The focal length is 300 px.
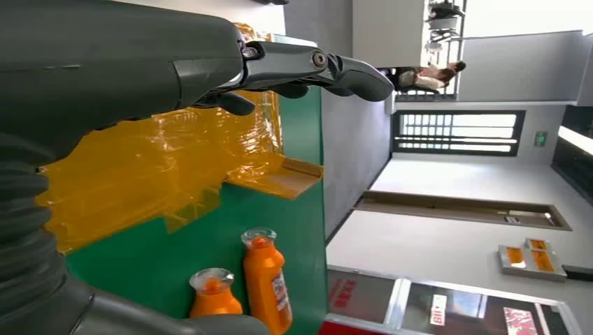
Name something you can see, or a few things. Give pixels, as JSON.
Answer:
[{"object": "yellow plastic sheet", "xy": [159, 160]}]

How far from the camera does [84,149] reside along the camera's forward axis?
1.098ft

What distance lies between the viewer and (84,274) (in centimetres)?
34.6

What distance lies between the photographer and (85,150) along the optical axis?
335 millimetres
